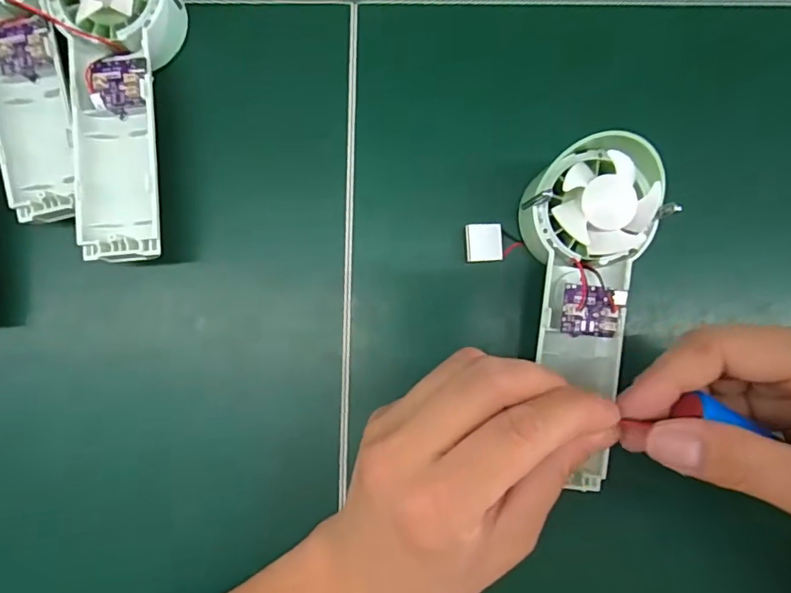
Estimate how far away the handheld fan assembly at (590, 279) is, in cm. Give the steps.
Opposite edges: (634, 132), (549, 369)
True span ≈ 12.7 cm
Apparent span = sqrt((634 - 549)^2 + (369 - 132)^2) = 252 px
Focal length ≈ 520 px
Depth = focal length * true span / apparent span = 520 * 12.7 / 252 = 26.2 cm
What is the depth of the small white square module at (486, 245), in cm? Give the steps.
Opposite edges: (483, 223), (483, 262)
True span ≈ 2.1 cm
Apparent span = 262 - 223 = 39 px
Depth = focal length * true span / apparent span = 520 * 2.1 / 39 = 28.0 cm
